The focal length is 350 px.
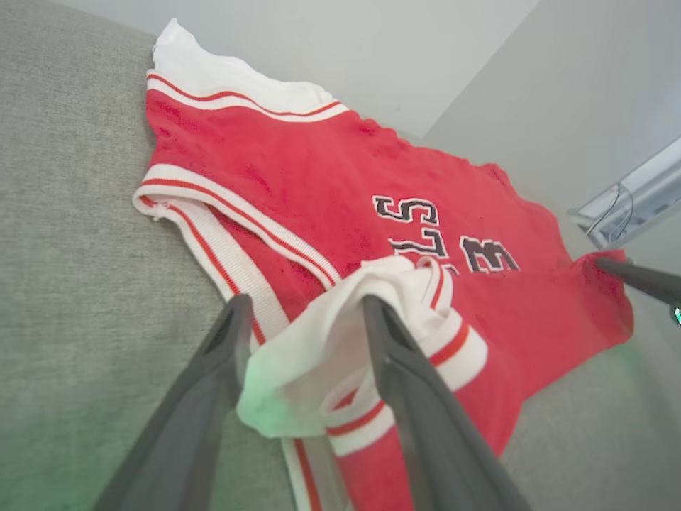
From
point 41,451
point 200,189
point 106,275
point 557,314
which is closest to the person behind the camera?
point 41,451

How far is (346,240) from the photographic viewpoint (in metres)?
0.196

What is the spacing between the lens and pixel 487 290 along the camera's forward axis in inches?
9.82

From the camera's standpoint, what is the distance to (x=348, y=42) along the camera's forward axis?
500mm

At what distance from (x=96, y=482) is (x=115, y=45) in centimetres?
23.1

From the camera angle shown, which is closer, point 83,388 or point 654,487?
point 83,388

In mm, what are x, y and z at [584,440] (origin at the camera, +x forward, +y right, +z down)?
(246, 166, 126)

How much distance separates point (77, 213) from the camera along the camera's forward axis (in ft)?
0.405

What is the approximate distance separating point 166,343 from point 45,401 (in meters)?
0.037

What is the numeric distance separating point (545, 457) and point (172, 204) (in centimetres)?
24.6

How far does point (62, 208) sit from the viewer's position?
0.398ft

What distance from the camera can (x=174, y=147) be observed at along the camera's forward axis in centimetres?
15.8

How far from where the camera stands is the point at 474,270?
0.258m

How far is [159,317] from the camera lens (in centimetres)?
12.0

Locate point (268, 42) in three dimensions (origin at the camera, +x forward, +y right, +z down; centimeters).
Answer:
(45.9, -9.9, -29.4)

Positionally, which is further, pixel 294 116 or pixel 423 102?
pixel 423 102

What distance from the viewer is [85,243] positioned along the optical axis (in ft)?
0.391

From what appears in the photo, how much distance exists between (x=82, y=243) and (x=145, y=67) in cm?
13.7

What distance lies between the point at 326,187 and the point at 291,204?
3.1 cm

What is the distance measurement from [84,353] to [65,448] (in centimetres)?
2.7

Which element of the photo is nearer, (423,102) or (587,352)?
(587,352)

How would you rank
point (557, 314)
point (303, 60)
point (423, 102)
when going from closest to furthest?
point (557, 314), point (303, 60), point (423, 102)

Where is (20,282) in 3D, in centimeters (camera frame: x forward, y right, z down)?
(10.2, -10.3, 0.9)
